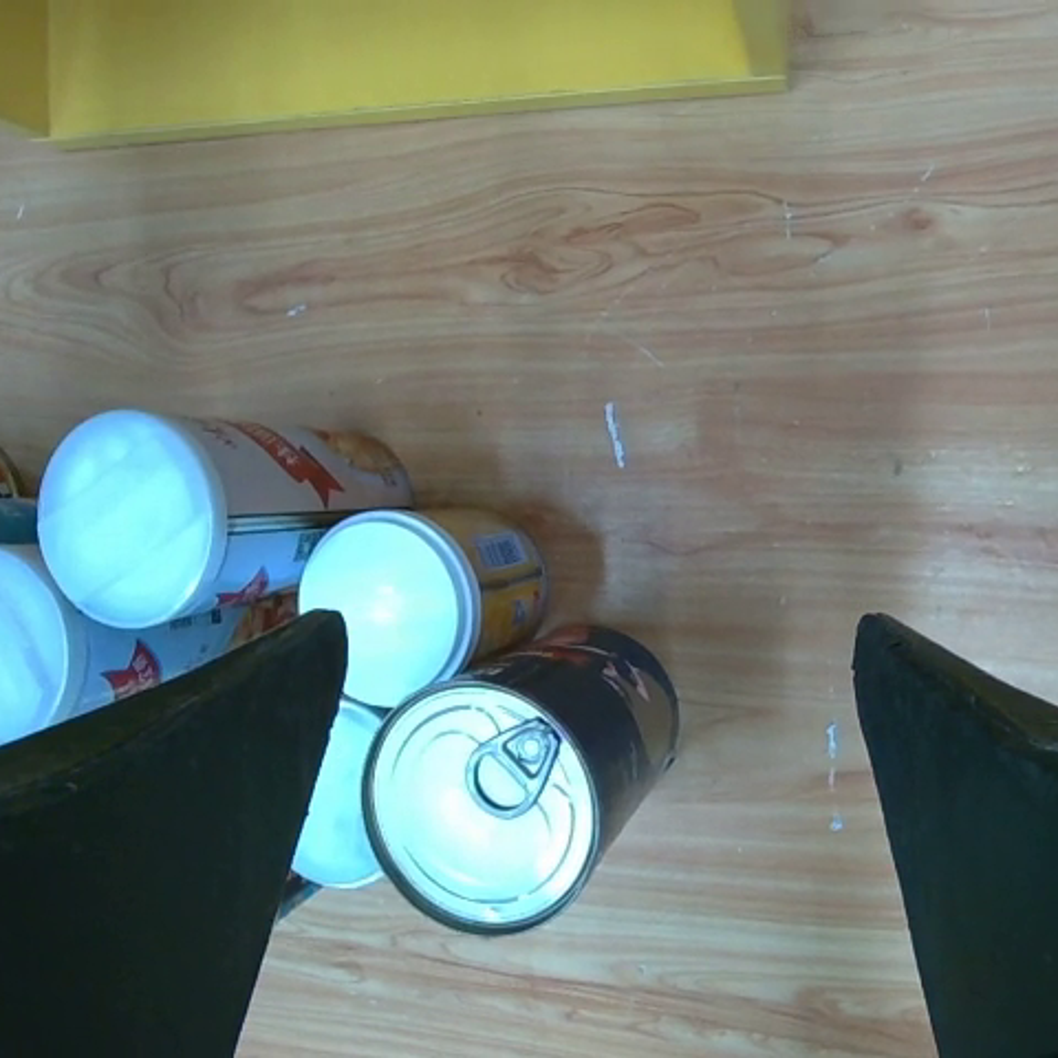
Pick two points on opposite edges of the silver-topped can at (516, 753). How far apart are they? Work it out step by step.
Actual size ≈ 6.8 cm
Edges: (479, 669), (579, 892)
Apparent size = √((579 − 479)² + (892 − 669)²) = 244 px
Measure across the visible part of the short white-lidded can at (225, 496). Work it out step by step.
Actual size ≈ 6.0 cm
Edges: (215, 603), (233, 421)
Apparent size = √((233 − 215)² + (603 − 421)²) = 183 px
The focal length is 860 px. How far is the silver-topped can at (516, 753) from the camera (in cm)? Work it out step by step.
Distance = focal length × actual size ÷ apparent size = 860 × 6.8 ÷ 244 = 24.0 cm
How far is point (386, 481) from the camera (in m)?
0.346
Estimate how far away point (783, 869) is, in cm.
32.9
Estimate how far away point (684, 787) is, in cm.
33.8
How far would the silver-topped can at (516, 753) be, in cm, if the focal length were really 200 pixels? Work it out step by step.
Distance = focal length × actual size ÷ apparent size = 200 × 6.8 ÷ 244 = 5.6 cm
